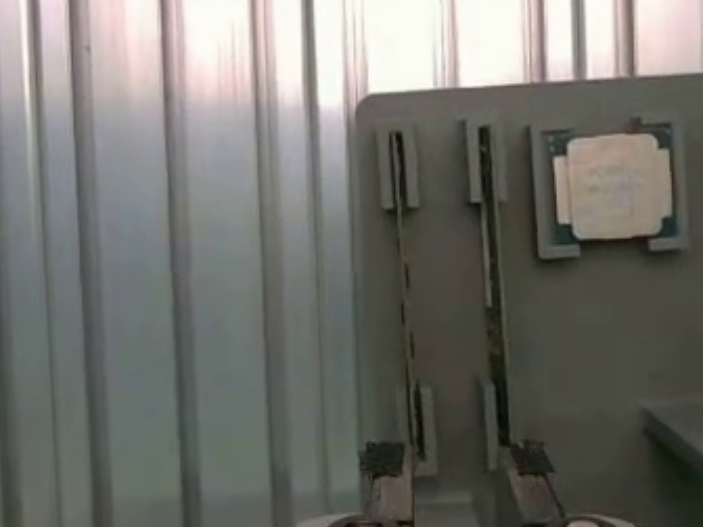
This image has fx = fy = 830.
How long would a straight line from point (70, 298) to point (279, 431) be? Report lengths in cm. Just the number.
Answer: 10.8
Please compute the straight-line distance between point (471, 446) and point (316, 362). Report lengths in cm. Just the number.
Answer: 7.6
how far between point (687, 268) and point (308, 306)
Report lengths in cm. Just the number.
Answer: 16.6
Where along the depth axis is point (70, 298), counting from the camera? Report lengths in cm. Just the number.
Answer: 36.9
